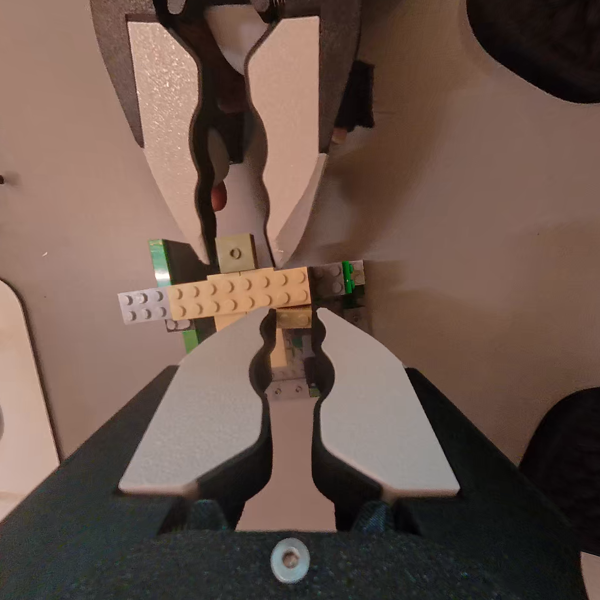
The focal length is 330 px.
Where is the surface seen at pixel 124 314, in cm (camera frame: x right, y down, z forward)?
(-8.9, 0.9, 16.3)

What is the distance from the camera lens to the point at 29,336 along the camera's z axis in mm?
257

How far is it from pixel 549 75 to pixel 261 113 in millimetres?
185

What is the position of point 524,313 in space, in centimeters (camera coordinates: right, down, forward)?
(15.7, 1.1, 23.1)

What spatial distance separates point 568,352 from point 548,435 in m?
0.061

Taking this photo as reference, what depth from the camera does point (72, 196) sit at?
0.807 ft

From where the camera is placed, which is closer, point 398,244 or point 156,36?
point 156,36

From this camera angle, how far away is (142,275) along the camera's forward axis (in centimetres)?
24.8

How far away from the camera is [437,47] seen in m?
0.220

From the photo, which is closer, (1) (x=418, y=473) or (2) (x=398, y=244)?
(1) (x=418, y=473)

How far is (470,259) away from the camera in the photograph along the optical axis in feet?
0.755

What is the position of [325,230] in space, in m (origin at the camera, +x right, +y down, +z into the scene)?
(0.017, -0.047, 0.235)

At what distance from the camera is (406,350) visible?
0.240 m

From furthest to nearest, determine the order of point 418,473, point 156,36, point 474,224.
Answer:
point 474,224, point 156,36, point 418,473

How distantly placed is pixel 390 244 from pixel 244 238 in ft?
0.398

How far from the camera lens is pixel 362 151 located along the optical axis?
229mm

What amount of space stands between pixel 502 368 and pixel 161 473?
0.248 meters

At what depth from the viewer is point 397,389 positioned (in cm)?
8.5

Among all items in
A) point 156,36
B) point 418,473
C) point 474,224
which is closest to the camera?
point 418,473

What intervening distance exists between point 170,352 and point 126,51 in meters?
0.184

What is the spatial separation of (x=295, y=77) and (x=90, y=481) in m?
0.140

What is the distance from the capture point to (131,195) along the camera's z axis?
9.55 inches
